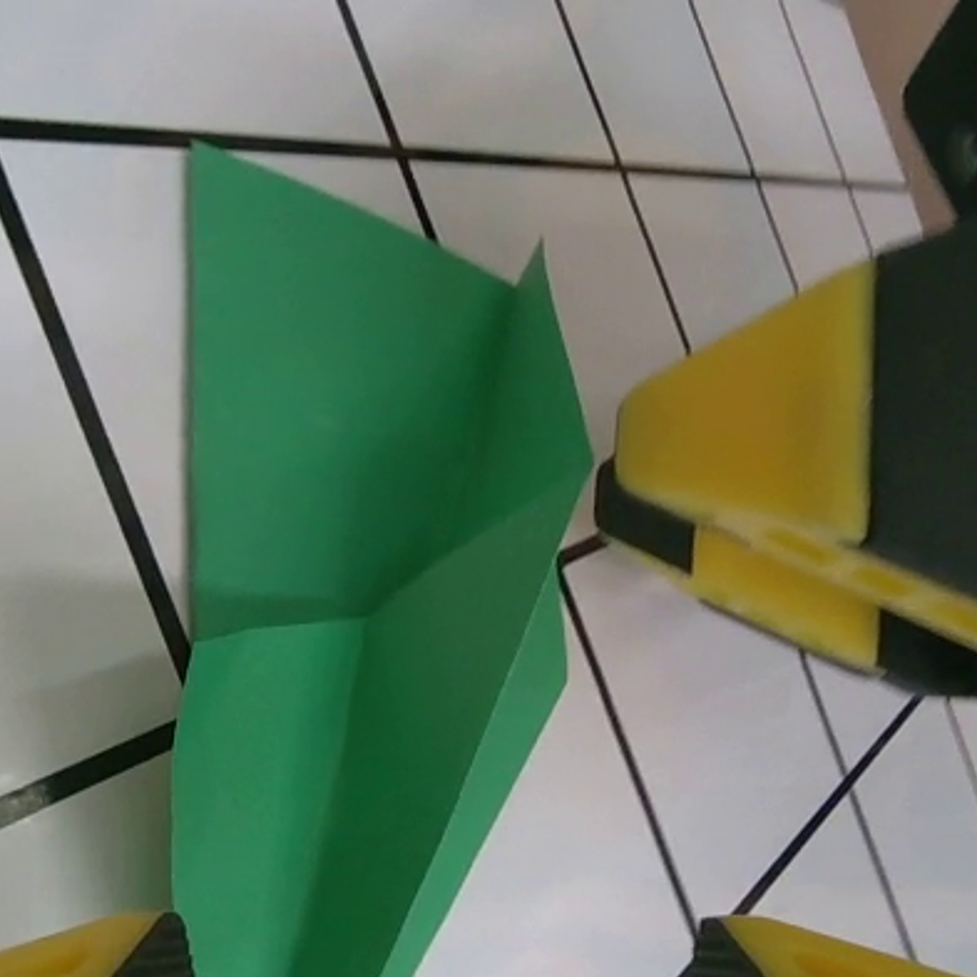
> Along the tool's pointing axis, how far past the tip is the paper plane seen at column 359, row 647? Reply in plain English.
The forward offset of the paper plane seen at column 359, row 647 from the gripper's fingertips along the gripper's axis is 8.1 centimeters.
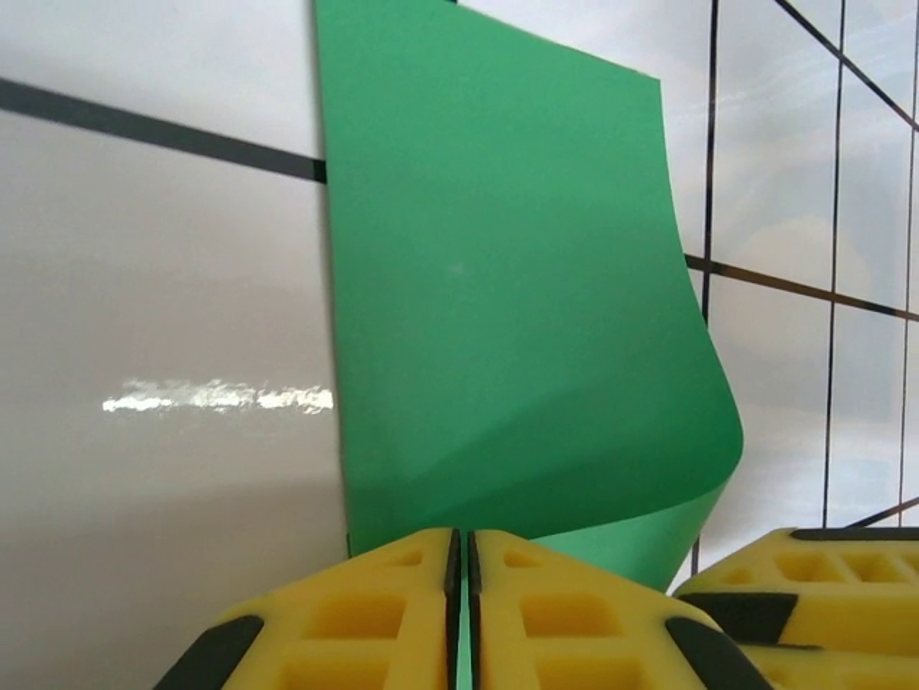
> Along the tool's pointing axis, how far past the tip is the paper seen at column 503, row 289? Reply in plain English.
The forward offset of the paper seen at column 503, row 289 from the gripper's fingertips along the gripper's axis is 4.6 centimeters.
